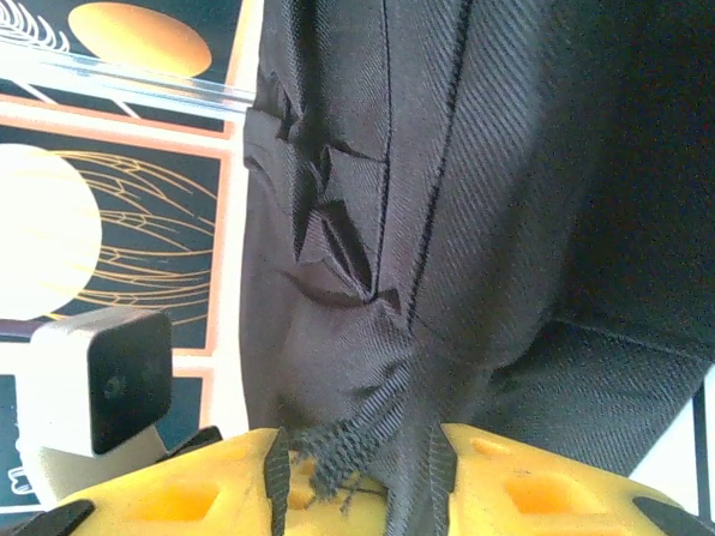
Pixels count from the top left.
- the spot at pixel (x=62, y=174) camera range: 68.8 centimeters
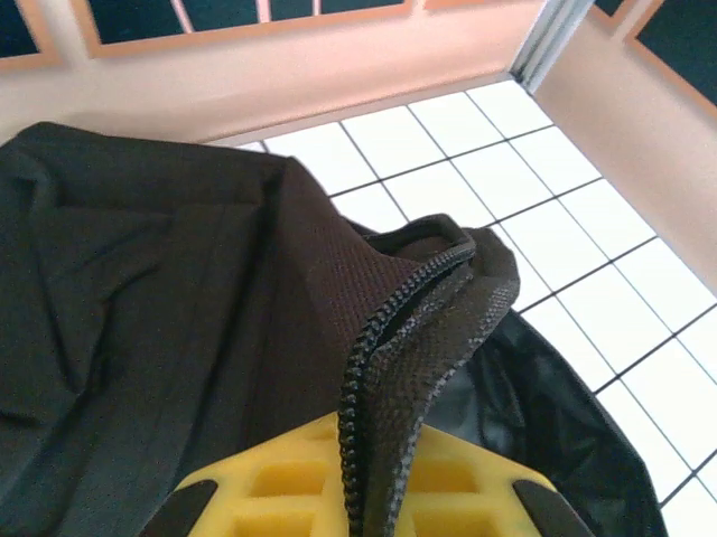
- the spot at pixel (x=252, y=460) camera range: 7.0 centimeters
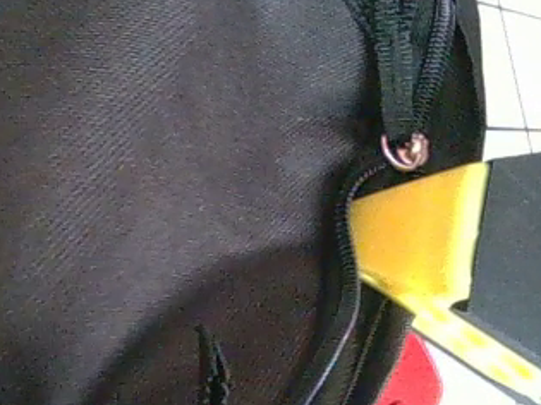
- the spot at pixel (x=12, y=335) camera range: 11.4 centimeters
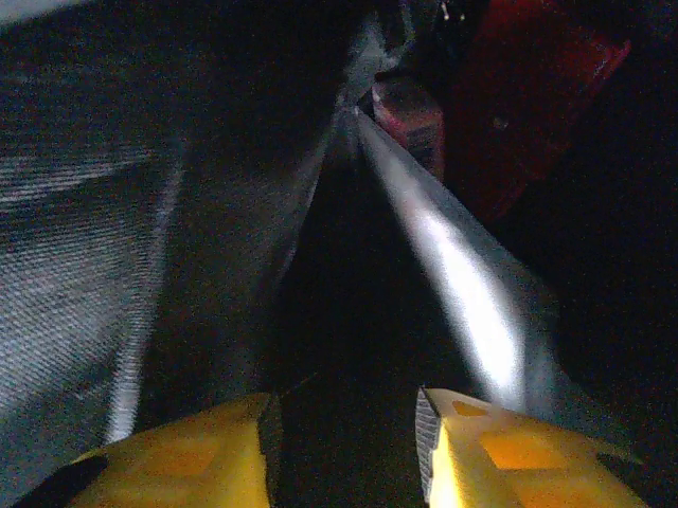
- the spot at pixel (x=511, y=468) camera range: 6.4 centimeters
